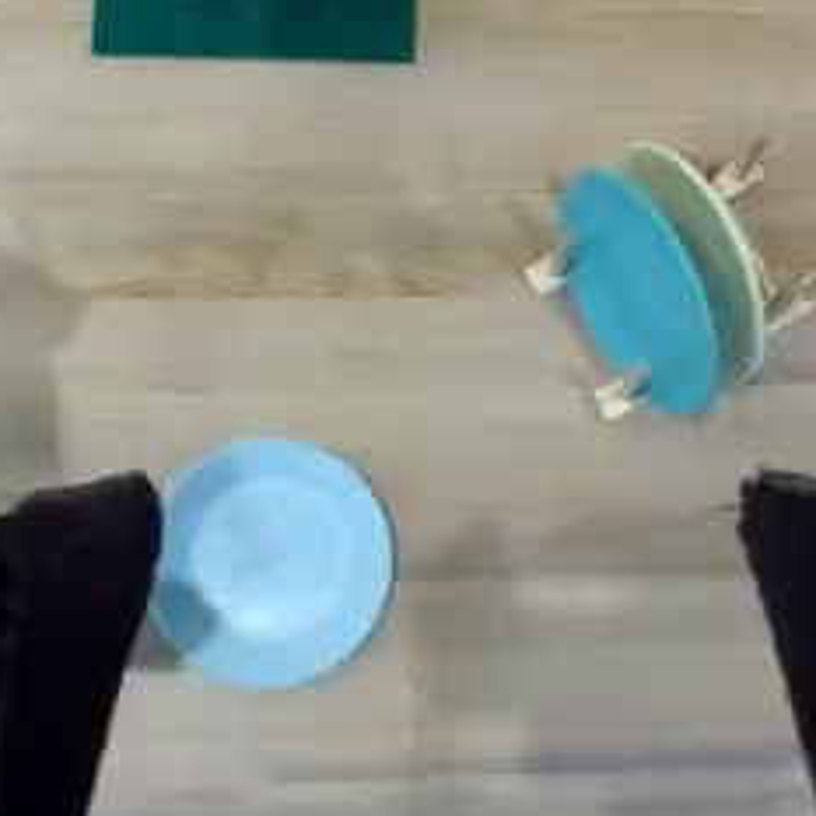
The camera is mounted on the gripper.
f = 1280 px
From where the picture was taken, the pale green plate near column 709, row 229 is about 510mm away.
